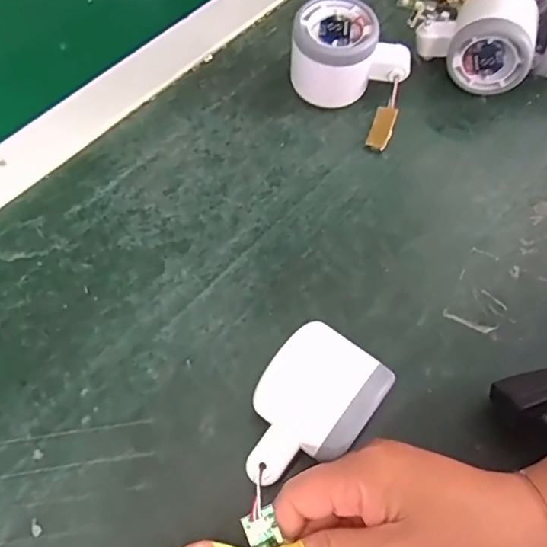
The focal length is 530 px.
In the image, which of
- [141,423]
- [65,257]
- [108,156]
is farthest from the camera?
[108,156]

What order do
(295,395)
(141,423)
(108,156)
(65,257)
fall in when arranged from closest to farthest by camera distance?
1. (295,395)
2. (141,423)
3. (65,257)
4. (108,156)

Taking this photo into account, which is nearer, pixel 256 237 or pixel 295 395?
pixel 295 395

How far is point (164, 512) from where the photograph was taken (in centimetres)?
27.9

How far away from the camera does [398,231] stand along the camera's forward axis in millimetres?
354

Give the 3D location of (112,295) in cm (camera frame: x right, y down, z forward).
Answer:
(-10.0, 1.4, 33.1)

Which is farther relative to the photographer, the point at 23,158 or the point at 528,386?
the point at 23,158

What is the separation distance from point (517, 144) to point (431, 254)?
0.121 metres

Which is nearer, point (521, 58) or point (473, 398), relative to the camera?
point (473, 398)

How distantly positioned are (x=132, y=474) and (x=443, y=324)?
0.660 feet

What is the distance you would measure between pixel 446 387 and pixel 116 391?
192mm

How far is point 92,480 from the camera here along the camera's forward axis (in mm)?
284

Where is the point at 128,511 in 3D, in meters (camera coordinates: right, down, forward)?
(-0.077, 0.126, 0.278)

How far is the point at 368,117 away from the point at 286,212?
102mm

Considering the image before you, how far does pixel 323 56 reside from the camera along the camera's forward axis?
0.364m

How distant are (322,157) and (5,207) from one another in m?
0.216

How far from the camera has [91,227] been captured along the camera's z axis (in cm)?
35.1

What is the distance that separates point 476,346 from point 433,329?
0.027 meters

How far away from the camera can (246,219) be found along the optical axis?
1.167 feet

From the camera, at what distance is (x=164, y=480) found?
11.23 inches

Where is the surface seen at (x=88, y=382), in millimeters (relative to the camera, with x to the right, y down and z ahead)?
(-106, 63, 306)

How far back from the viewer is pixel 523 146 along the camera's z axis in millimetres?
388

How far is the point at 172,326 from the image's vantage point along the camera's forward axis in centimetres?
32.3
